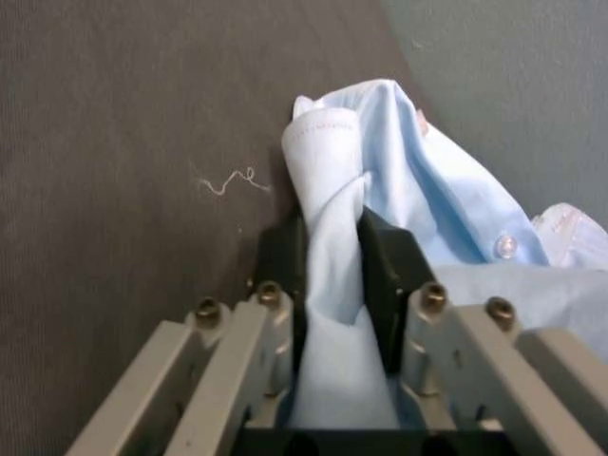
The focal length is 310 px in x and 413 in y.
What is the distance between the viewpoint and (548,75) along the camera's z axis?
13.03 inches

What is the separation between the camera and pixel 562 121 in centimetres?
35.1

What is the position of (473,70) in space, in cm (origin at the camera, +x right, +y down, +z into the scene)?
(19.9, -13.7, 35.3)

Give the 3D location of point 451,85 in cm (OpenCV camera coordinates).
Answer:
(18.3, -13.0, 37.1)

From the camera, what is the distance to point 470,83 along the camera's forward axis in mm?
361

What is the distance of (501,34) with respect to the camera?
32.4 cm

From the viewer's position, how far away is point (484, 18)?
321 millimetres

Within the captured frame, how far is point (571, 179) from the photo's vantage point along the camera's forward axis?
38.6 centimetres

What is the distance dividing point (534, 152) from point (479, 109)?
0.08 meters

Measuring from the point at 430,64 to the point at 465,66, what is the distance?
0.04 m

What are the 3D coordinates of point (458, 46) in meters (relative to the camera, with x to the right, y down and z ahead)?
(0.177, -0.155, 0.344)

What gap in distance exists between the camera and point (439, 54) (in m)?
0.36

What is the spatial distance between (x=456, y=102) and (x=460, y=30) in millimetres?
66

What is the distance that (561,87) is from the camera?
0.33 metres

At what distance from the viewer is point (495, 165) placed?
1.343 ft

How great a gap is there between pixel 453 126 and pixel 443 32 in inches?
3.71

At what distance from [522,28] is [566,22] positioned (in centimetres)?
3.6
